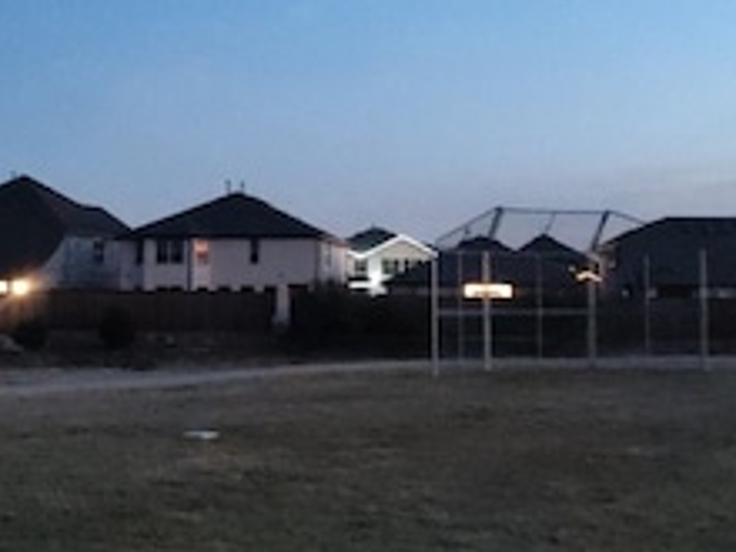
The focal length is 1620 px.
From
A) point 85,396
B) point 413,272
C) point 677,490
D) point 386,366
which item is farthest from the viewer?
point 413,272

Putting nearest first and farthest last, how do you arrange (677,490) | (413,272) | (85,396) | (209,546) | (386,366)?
(209,546) → (677,490) → (85,396) → (386,366) → (413,272)

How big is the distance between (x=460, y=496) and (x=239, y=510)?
93.2 inches

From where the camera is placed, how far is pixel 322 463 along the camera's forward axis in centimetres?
1895

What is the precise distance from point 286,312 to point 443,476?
44.8 m

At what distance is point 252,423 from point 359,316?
35.2 meters

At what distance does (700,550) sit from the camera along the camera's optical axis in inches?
520

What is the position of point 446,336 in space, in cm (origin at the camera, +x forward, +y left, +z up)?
(5813, -280, -213)

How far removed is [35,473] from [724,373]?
2633cm

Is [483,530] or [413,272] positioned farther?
[413,272]

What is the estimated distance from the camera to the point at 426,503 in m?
15.6

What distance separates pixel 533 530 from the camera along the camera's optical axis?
46.0ft

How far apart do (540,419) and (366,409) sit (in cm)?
335

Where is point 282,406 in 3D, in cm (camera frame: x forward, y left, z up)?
(2857, 149, -226)

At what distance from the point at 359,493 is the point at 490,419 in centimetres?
981

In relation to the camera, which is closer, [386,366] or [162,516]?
[162,516]

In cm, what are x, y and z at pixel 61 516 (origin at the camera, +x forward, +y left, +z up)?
(1437, 267, -209)

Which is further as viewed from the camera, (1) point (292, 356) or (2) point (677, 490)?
(1) point (292, 356)

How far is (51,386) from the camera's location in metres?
35.3

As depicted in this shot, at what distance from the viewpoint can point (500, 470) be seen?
18494mm

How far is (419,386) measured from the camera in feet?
116

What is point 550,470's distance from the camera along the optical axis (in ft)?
60.9

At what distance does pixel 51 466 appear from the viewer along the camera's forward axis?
59.8 ft
